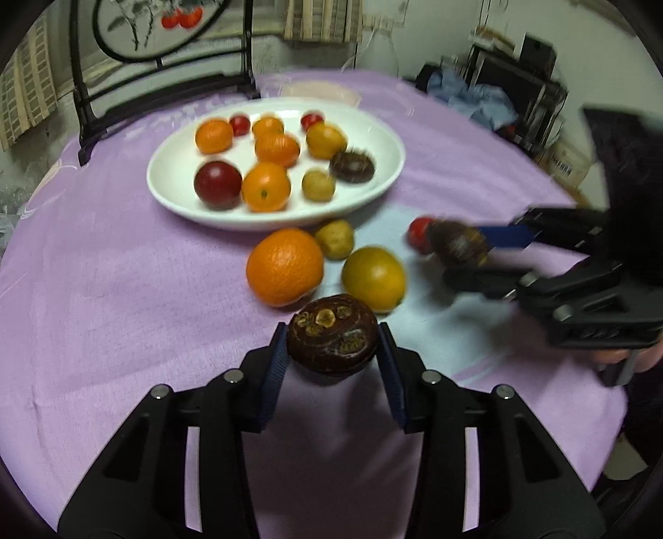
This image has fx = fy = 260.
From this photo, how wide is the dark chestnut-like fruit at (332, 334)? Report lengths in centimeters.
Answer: ~4.0 cm.
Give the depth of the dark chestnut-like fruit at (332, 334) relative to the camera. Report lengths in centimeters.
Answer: ~10.4 cm.
